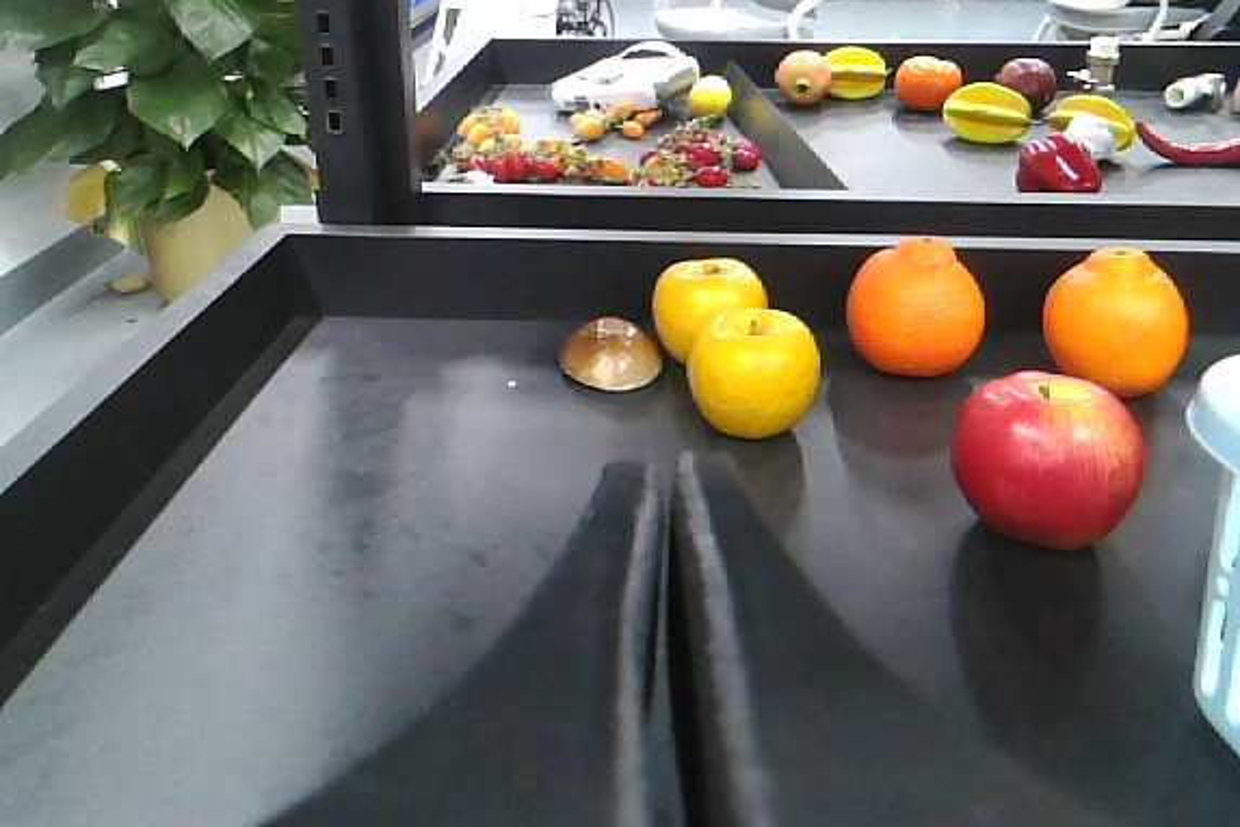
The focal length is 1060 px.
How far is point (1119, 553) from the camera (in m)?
0.57
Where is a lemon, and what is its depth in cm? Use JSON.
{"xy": [708, 100], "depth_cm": 139.2}
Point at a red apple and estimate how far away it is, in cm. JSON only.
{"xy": [1046, 442], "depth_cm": 53.8}
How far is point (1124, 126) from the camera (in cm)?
122.3
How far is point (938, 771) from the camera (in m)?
0.06
